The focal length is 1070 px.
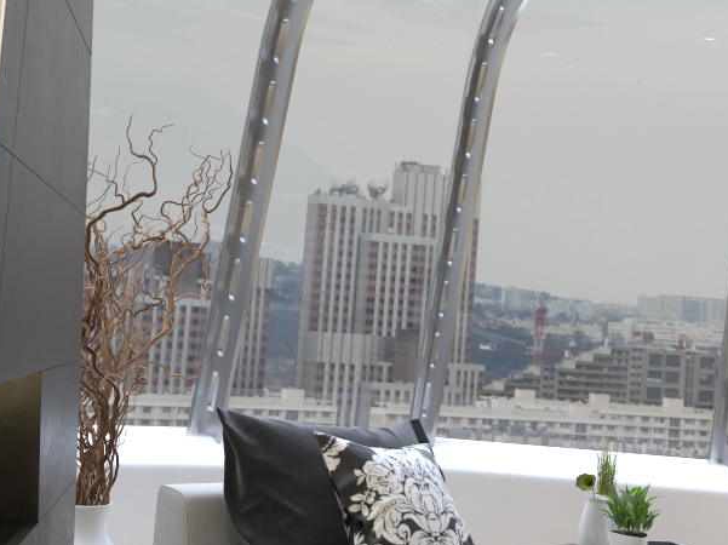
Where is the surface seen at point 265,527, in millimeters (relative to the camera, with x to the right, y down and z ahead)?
(-344, 894, 3779)

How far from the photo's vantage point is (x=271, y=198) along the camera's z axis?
17.8 feet

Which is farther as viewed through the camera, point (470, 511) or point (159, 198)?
point (470, 511)

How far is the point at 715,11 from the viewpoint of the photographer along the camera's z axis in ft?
17.7

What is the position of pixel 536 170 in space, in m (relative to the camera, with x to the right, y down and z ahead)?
(0.93, -0.55, 5.80)

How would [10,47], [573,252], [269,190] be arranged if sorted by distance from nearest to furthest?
[10,47], [269,190], [573,252]

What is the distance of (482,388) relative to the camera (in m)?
6.10

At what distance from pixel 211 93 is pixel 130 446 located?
1.72 metres

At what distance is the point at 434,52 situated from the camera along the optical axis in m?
5.56

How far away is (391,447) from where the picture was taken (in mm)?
4182

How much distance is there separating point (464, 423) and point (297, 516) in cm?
253

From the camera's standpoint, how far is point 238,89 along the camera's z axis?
17.0ft

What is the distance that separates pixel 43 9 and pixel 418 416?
427cm

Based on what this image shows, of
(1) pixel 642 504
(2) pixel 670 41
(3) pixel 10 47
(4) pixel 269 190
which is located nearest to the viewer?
(3) pixel 10 47

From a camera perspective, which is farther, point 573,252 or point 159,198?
point 573,252

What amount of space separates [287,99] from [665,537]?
2.94m

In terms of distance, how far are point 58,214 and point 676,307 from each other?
13.3ft

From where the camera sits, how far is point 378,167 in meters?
5.62

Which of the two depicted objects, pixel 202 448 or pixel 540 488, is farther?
pixel 540 488

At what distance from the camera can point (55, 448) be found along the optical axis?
298 centimetres

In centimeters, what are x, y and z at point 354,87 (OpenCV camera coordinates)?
(-5, -94, 544)

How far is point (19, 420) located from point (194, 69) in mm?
2752

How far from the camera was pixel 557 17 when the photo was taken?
5.50 metres
